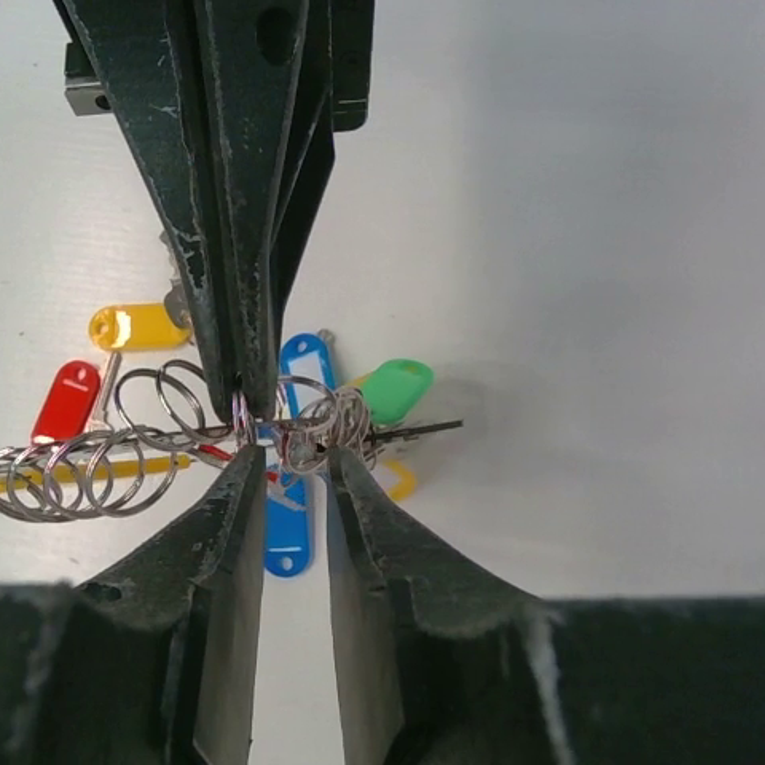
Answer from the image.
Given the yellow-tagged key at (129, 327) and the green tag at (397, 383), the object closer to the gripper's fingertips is the green tag.
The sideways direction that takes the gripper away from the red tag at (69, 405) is right.
